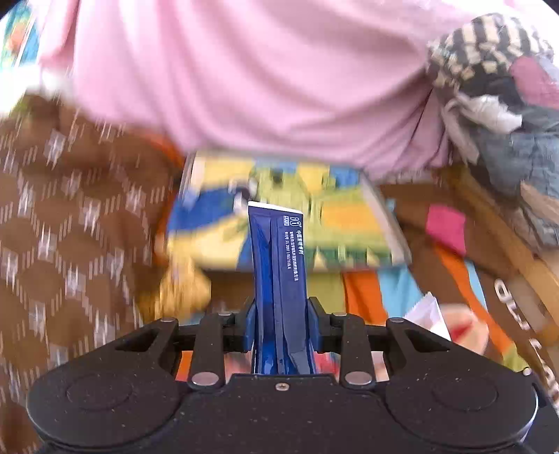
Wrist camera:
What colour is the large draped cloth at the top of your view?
Light pink.
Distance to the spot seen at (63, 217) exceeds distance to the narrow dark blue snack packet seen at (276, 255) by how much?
0.086 m.
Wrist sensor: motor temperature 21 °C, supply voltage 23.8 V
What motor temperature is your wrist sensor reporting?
My wrist sensor reports a motor temperature of 21 °C.
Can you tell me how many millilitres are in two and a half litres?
There are 2,500 millilitres in two and a half litres.
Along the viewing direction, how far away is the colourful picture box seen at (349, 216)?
0.458 m.
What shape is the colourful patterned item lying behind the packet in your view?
It is roughly rectangular with rounded corners.
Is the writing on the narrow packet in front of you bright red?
No, it's white.
